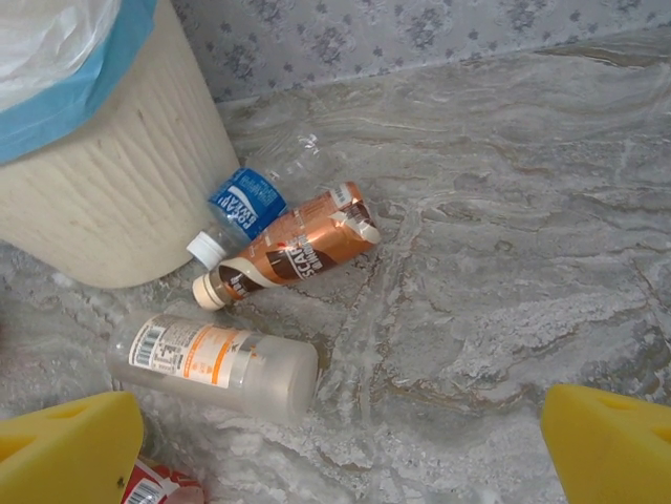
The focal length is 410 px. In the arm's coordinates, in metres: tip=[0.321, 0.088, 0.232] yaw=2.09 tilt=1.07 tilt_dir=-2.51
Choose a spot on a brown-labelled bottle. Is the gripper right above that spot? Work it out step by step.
Brown-labelled bottle: at (299, 250)
Spot straight below the gripper: (407, 492)
Offset right in the picture: about -0.063 m
Offset up in the picture: about 0.165 m
Picture right, in the arm's axes = (cos(yaw), sin(yaw)) = (cos(2.09), sin(2.09)) = (-0.496, 0.868)
Picture up, in the arm's axes = (-sin(yaw), cos(yaw)) = (-0.868, -0.496)
Move = offset right * picture right + offset up * picture up = -0.063 * (-0.496, 0.868) + 0.165 * (-0.868, -0.496) = (-0.112, -0.137) m
Target = tip + move = (0.321, 0.088) + (-0.112, -0.137) = (0.209, -0.049) m
Length of the move = sqrt((-0.112)^2 + (-0.137)^2) = 0.177 m
Lined up (within 0.02 m)? 0.177 >= 0.02, so no
